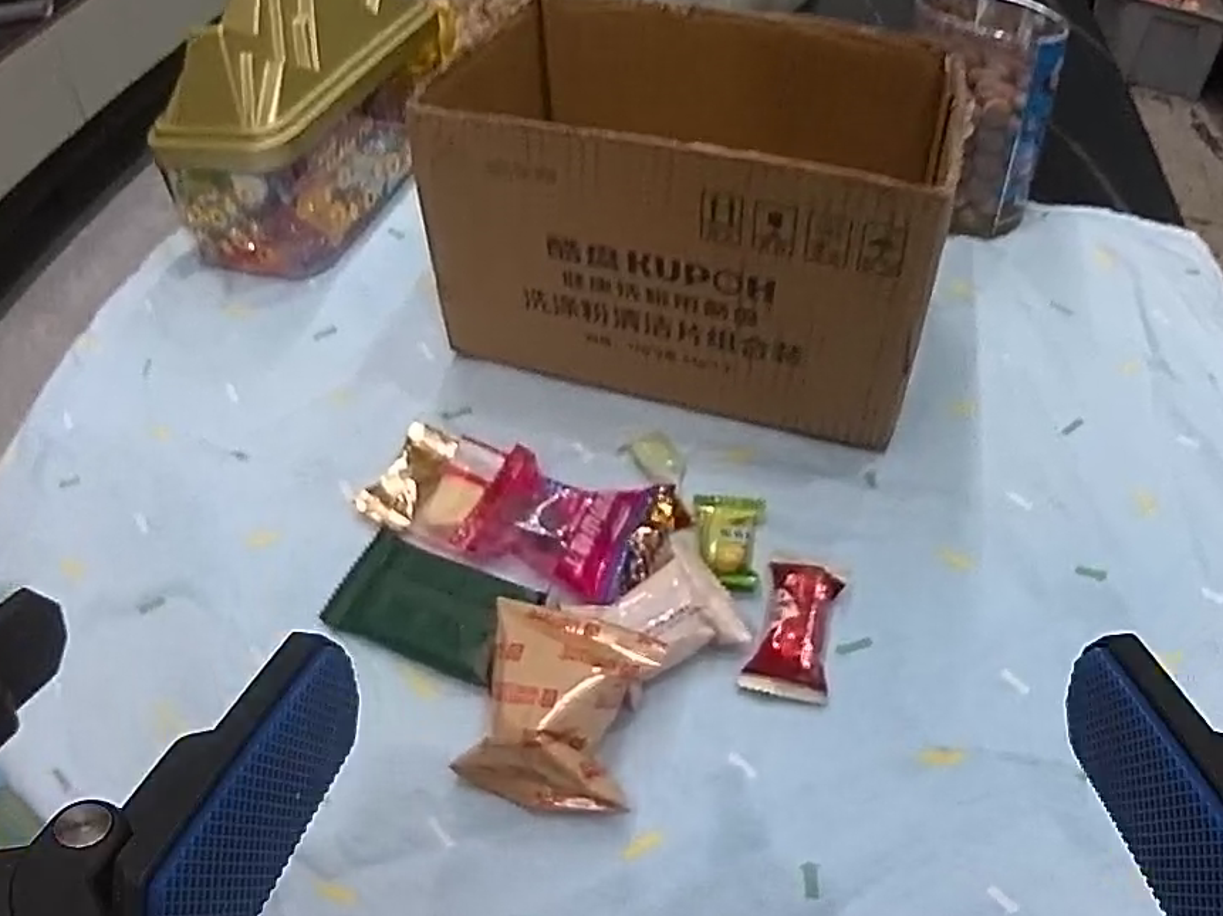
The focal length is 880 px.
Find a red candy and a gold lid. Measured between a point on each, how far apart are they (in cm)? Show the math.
Red candy: at (790, 661), depth: about 32.5 cm
Gold lid: at (310, 33), depth: about 45.9 cm
Gap across the image: about 41.8 cm
Depth gap = 45.9 - 32.5 = 13.4 cm
Total distance = sqrt(gap across the image^2 + depth gap^2) = sqrt(41.8^2 + 13.4^2) = 43.9 cm
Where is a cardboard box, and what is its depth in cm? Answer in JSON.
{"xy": [672, 206], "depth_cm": 34.4}
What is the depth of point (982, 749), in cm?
31.0
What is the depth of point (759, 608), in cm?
35.7
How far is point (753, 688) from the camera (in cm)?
32.7
